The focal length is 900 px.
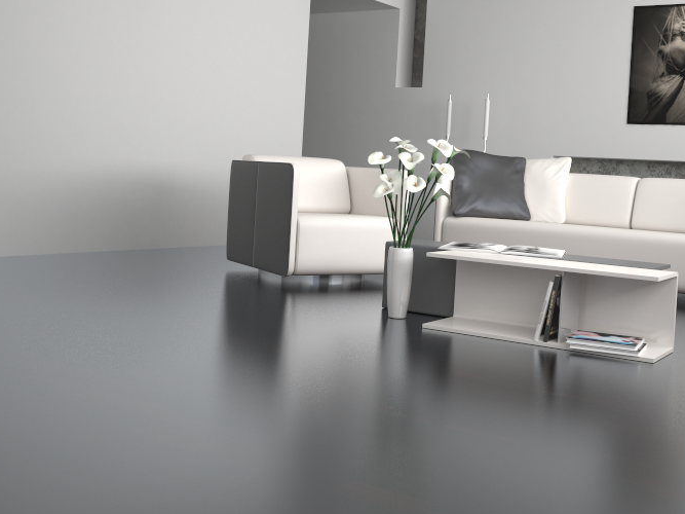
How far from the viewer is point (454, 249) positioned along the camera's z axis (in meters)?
3.96

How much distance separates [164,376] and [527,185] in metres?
3.76

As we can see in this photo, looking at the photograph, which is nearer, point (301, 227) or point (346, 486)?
point (346, 486)

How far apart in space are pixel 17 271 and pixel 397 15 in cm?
508

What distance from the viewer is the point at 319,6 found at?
8980mm

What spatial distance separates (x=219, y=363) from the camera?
2.97 meters

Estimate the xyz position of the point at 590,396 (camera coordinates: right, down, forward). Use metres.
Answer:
(0.75, 0.42, 2.72)

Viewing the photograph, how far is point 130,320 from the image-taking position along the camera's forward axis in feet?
12.0

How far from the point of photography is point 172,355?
3059 millimetres

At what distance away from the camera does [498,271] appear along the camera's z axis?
3892mm

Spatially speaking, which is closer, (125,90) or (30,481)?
(30,481)

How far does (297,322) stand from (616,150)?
4674 mm

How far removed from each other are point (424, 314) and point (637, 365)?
1.18 metres

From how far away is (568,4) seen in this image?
304 inches

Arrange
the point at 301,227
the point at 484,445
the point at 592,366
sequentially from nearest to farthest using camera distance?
the point at 484,445
the point at 592,366
the point at 301,227

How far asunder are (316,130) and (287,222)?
4723 millimetres

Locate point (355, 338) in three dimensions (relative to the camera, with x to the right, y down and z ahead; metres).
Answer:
(0.05, 0.31, 3.49)

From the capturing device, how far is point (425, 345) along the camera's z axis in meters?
3.41

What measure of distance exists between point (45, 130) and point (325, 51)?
4.18 m

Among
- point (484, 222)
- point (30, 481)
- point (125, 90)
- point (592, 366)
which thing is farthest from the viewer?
point (125, 90)

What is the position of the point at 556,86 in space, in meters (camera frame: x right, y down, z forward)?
(1.90, -1.51, 7.84)

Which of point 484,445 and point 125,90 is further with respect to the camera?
point 125,90

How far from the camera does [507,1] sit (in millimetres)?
8086
